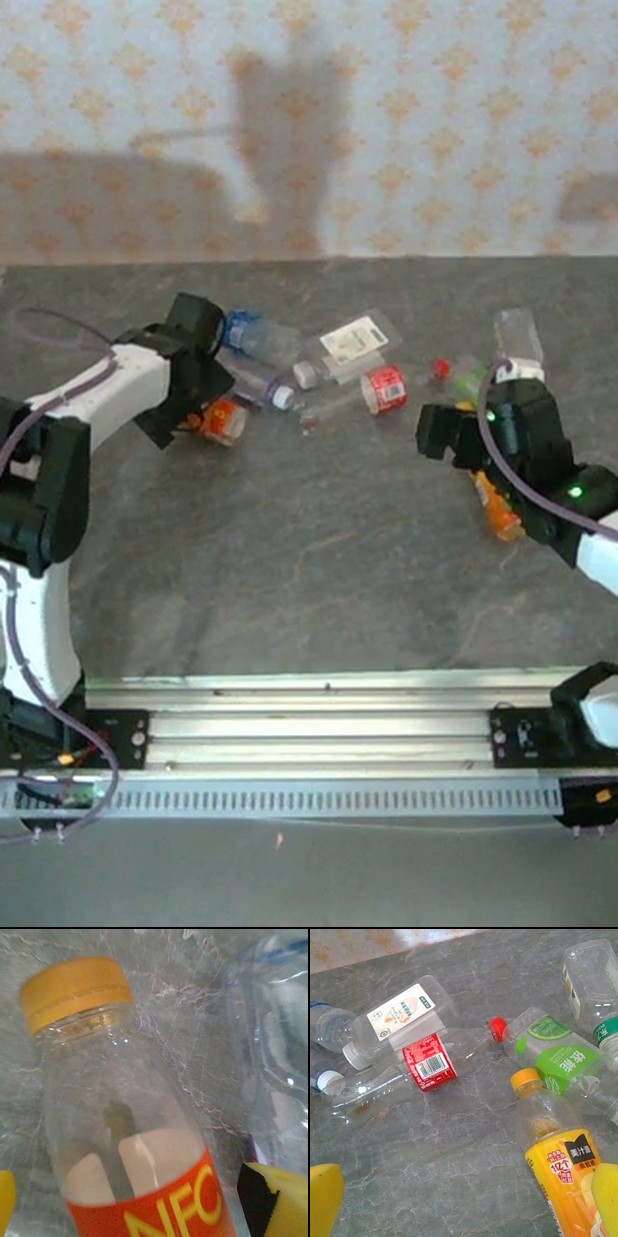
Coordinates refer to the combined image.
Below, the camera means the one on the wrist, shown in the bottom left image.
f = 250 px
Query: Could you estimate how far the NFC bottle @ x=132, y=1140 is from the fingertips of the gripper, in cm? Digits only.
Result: 2.5
